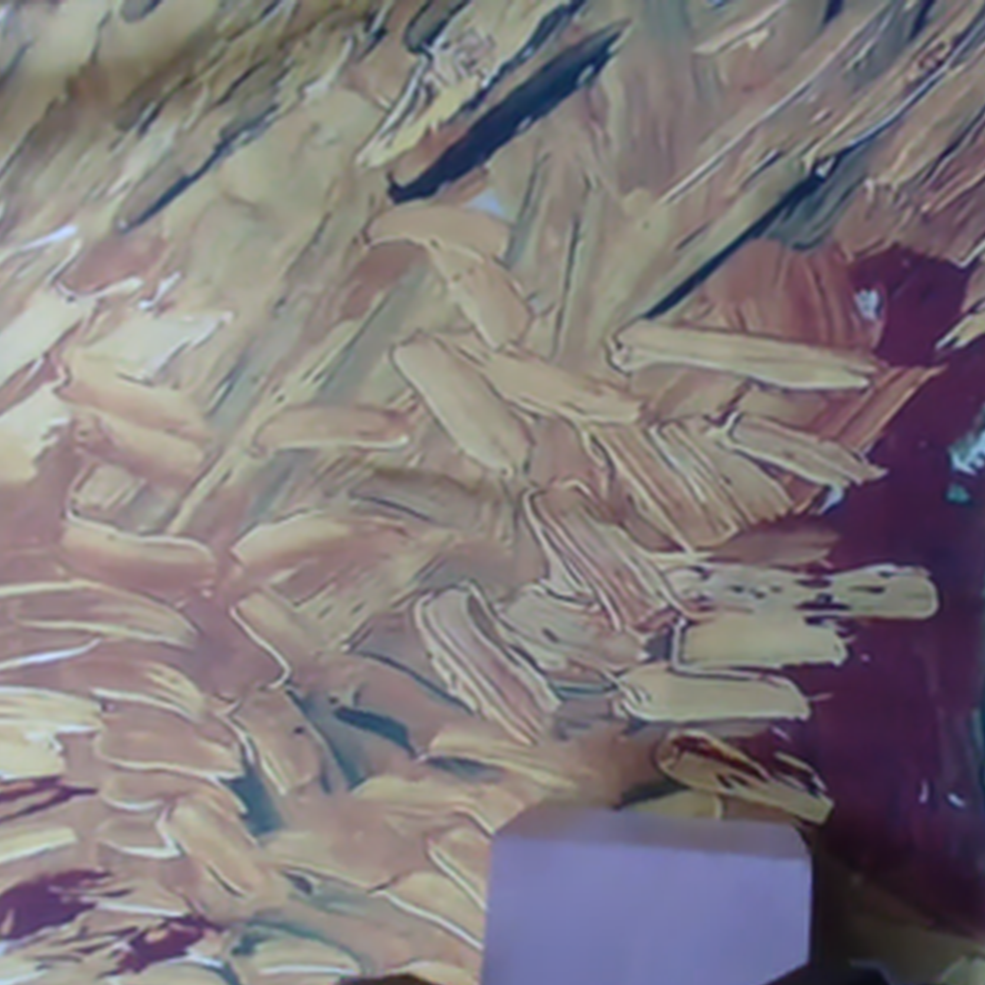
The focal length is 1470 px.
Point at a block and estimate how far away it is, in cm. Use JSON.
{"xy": [646, 917], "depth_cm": 26.5}
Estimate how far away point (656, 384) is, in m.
0.333
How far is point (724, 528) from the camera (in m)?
0.329
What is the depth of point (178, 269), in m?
0.341
